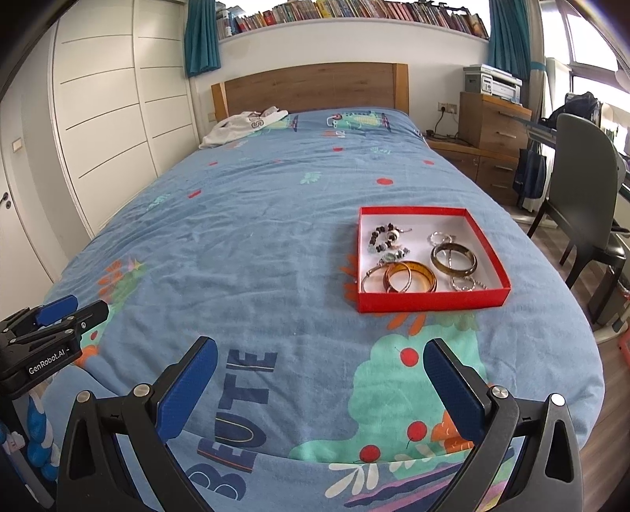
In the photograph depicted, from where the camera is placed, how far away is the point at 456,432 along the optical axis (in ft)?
0.538

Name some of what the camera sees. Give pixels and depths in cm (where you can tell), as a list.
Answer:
- grey chair (583,177)
- shallow red box (431,301): 26.6 cm
- wooden dresser (492,126): 116.1 cm
- brown-grey bangle (453,258)
- bead bracelet (384,238)

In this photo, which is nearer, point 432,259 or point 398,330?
point 398,330

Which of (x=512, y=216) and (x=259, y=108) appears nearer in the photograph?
(x=512, y=216)

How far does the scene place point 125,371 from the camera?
234mm

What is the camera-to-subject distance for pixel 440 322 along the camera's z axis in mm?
261

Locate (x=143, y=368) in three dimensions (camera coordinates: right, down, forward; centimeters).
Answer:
(-23.8, 13.4, 24.0)

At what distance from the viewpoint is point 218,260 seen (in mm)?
393

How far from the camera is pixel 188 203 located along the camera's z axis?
59.3 cm

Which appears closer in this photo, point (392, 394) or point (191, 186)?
point (392, 394)

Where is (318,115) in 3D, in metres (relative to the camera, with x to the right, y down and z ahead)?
(-0.013, -0.981, 1.336)

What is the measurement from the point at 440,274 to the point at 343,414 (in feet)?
0.770

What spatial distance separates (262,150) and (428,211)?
856 millimetres

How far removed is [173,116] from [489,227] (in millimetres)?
2146

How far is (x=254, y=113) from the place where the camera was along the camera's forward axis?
139.5 cm

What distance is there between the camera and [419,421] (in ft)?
0.598

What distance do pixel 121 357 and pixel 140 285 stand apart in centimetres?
15.8

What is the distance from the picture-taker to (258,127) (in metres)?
1.326
